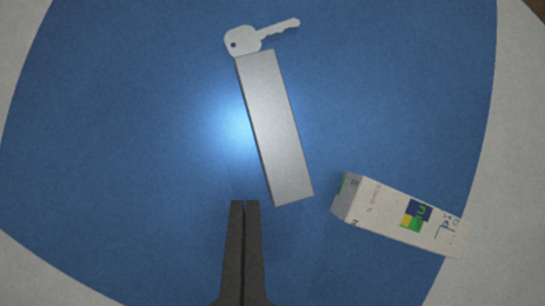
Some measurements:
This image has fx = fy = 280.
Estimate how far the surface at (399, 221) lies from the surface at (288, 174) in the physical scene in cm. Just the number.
8.0

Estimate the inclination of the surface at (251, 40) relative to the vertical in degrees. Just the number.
90

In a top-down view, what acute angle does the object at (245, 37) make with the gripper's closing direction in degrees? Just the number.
22

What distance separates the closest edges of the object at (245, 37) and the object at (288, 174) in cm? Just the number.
0.4

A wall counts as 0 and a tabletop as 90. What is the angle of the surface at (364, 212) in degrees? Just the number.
90

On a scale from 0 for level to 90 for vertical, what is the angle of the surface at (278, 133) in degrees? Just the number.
0

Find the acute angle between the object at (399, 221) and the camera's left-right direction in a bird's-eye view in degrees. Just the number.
22

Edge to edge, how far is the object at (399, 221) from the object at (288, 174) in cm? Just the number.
2.1

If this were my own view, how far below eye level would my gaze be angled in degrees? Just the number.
84

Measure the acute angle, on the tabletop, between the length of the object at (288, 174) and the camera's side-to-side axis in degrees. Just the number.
75

